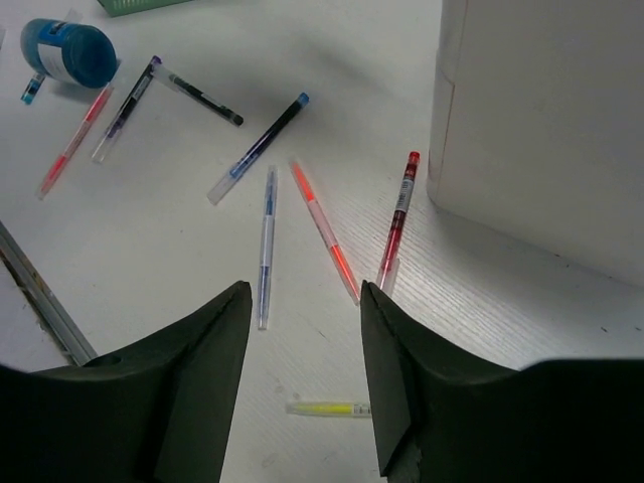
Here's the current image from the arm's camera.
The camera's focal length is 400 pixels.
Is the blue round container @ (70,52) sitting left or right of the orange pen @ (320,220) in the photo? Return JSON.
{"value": "left"}
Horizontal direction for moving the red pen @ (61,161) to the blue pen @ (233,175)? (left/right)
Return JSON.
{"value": "right"}
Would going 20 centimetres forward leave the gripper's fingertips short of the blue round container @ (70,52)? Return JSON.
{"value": true}
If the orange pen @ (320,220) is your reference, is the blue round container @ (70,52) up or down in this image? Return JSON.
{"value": "up"}
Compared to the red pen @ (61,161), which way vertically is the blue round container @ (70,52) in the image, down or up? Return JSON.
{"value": "up"}
